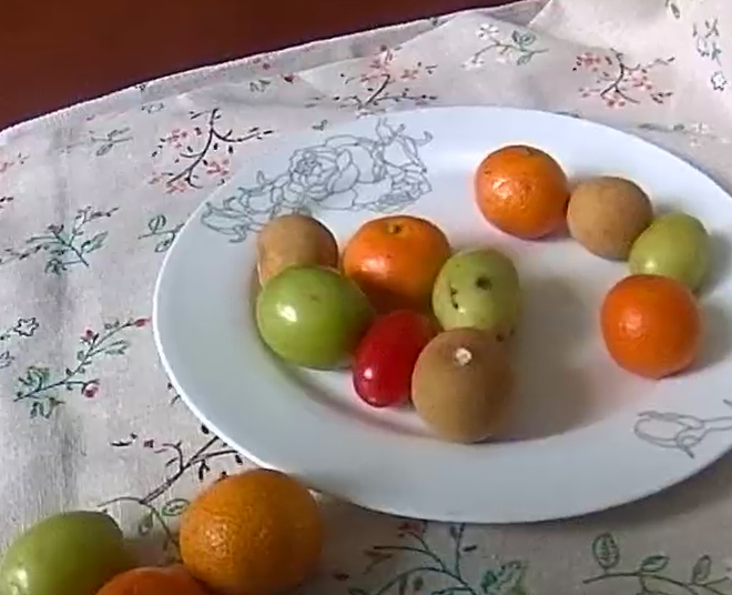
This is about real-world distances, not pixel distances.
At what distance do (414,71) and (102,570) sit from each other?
295 mm

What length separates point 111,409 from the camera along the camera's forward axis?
0.24 m

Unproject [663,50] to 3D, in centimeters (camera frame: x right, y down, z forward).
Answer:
(15.1, -12.5, 37.9)

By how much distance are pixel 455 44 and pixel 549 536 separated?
276 millimetres

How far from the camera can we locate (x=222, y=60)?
1.338 ft

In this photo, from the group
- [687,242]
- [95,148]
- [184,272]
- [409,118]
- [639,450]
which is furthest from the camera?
[95,148]

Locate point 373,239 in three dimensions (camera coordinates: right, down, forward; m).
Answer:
(0.003, -0.018, 0.251)

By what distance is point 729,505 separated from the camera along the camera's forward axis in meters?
0.20

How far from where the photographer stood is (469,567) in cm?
18.9

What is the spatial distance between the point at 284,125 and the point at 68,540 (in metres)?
0.22

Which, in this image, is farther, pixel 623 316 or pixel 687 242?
pixel 687 242

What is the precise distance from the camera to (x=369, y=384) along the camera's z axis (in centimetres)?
22.1

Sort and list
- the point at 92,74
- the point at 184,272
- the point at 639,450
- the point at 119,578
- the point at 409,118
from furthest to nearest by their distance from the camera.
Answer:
1. the point at 92,74
2. the point at 409,118
3. the point at 184,272
4. the point at 639,450
5. the point at 119,578

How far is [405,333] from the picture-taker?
0.23 meters

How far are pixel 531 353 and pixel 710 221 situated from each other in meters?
0.09

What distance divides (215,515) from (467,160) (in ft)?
0.64

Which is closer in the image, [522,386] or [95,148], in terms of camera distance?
[522,386]

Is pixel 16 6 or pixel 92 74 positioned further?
pixel 92 74

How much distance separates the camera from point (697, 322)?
21.6 cm

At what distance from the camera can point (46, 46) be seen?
378mm

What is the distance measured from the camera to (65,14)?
372 millimetres

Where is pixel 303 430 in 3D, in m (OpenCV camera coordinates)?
(-0.016, 0.035, 0.214)
